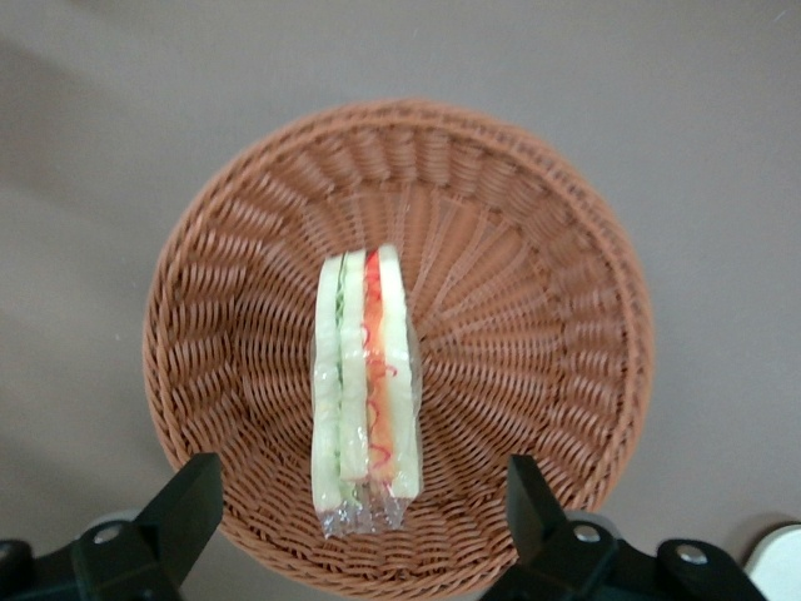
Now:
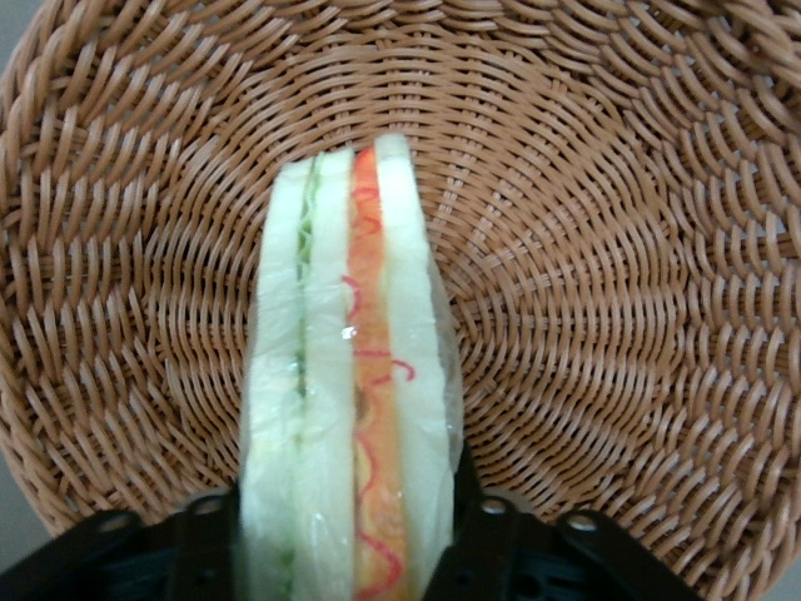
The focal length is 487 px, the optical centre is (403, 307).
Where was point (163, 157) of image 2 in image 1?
[252, 252]
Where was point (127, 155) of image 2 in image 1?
[234, 253]
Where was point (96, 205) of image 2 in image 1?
[215, 282]
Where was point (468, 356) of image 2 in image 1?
[434, 371]
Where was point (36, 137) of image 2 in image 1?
[195, 246]
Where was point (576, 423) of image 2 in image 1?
[500, 413]
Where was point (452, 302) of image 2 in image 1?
[423, 338]
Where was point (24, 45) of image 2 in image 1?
[196, 201]
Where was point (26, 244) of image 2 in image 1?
[179, 304]
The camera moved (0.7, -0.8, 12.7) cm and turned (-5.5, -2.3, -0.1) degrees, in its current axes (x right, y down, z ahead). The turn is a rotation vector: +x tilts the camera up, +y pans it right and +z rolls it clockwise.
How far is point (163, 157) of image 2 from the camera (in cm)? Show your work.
Same point in image 1: (252, 252)
Lens distortion: small
Without the rotation = (252, 252) rotated by (5.5, 2.3, 0.1) degrees = (271, 205)
Disparity in x = 271 - 163 = 108 px
Pixels from centre = 271 - 403 = -132 px
Depth = (focal length × move right - pixels from centre × move ahead) / disparity = (487 × 0.7 - (-132) × 12.7) / 108 = (340.9 - (-1676.4)) / 108 = 2017.3 / 108 = 18.7 cm
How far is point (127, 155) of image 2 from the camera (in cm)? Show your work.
Same point in image 1: (234, 253)
Lens distortion: small
Without the rotation = (234, 253) rotated by (5.5, 2.3, 0.1) degrees = (253, 206)
Disparity in x = 253 - 127 = 126 px
Pixels from centre = 253 - 403 = -150 px
Depth = (focal length × move right - pixels from centre × move ahead) / disparity = (487 × 0.7 - (-150) × 12.7) / 126 = (340.9 - (-1905)) / 126 = 2245.9 / 126 = 17.8 cm
